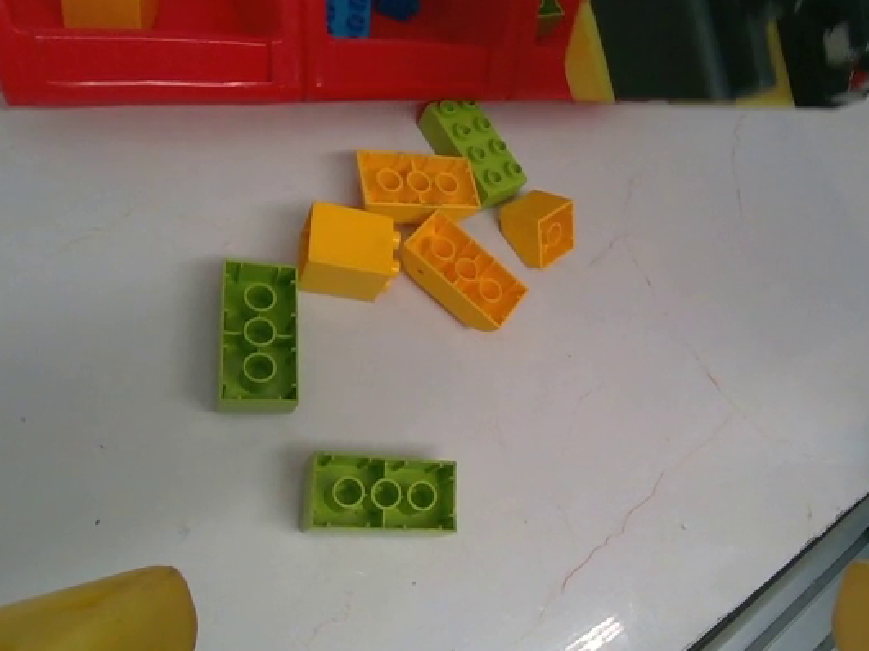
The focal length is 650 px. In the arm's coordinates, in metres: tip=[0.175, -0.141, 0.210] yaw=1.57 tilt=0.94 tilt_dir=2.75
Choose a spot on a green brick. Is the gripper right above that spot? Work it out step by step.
Green brick: pixel (259, 293)
Going straight down, the gripper lands at: (288, 616)
Error right in the image ≈ -0.031 m
Error up in the image ≈ 0.130 m
Image right, in the arm's axes = (cos(yaw), sin(yaw)) = (cos(1.57), sin(1.57)) = (0.001, 1.000)
Image up, in the arm's axes = (-sin(yaw), cos(yaw)) = (-1.000, 0.001)
Move = error right × image right + error up × image up = -0.031 × (0.001, 1.000) + 0.130 × (-1.000, 0.001) = (-0.130, -0.031) m
New position = tip + move = (0.175, -0.141) + (-0.130, -0.031) = (0.045, -0.172) m
Length of the move = √((-0.130)² + (-0.031)²) = 0.134 m
Lined up (within 0.02 m)? 0.134 ≥ 0.02, so no
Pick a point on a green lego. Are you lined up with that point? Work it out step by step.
Green lego: pixel (455, 130)
Going straight down, the gripper lands at: (288, 616)
Error right in the image ≈ 0.057 m
Error up in the image ≈ 0.250 m
Image right, in the arm's axes = (cos(yaw), sin(yaw)) = (cos(1.57), sin(1.57)) = (0.001, 1.000)
Image up, in the arm's axes = (-sin(yaw), cos(yaw)) = (-1.000, 0.001)
Move = error right × image right + error up × image up = 0.057 × (0.001, 1.000) + 0.250 × (-1.000, 0.001) = (-0.250, 0.057) m
New position = tip + move = (0.175, -0.141) + (-0.250, 0.057) = (-0.075, -0.084) m
Length of the move = √((-0.250)² + 0.057²) = 0.256 m
Lined up (within 0.02 m)? 0.256 ≥ 0.02, so no
